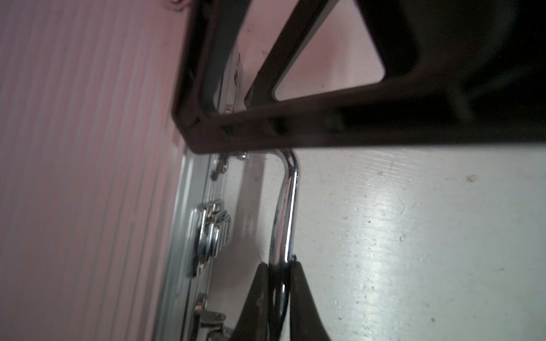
A string stretched from the spot at 107,14 to the spot at 379,207 would measure 6.7 in.
The spot at 451,207 is at a depth of 5.2 in.
From where the picture was taken, the spot at 379,207 is about 5.1 in away.
Of the spot at 420,273 and the spot at 279,288, the shallower in depth is the spot at 279,288.
The real-world distance between the spot at 276,198 and the spot at 283,321 is approximately 2.5 in.
